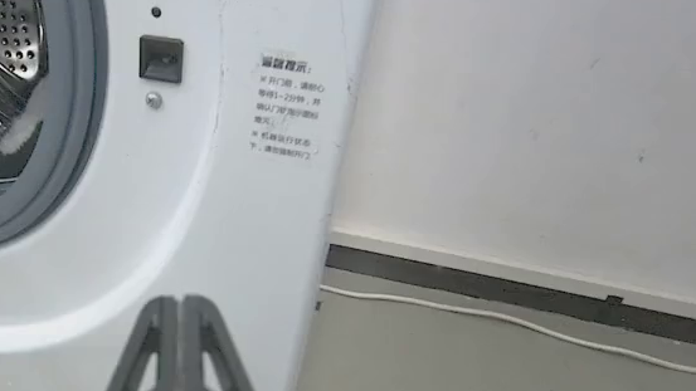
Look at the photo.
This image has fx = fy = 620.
Which of these is closer to the viewer: the surface at (563,54) or the surface at (97,112)?
=> The surface at (97,112) is in front.
Relative to the camera, is the surface at (63,5) farther off than the surface at (648,298)?
=> Nope
The surface at (103,287) or the surface at (433,175): which one is farther away from the camera?
=> The more distant is the surface at (433,175).
